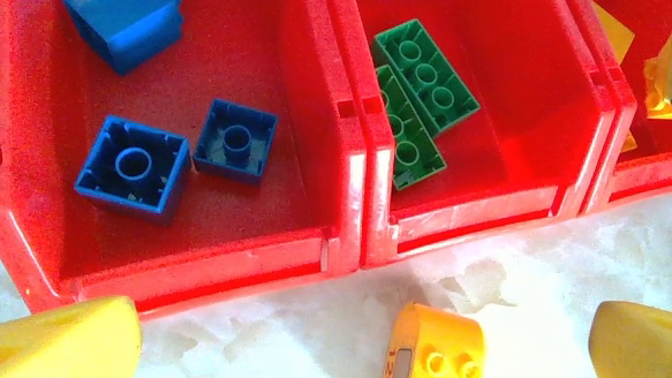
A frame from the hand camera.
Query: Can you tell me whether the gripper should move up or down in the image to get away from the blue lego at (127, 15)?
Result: Down.
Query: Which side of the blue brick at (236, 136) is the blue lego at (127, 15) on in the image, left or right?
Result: Left.
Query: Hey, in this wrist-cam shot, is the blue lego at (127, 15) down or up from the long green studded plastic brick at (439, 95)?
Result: Up.
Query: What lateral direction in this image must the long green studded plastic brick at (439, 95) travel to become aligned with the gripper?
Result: Left.
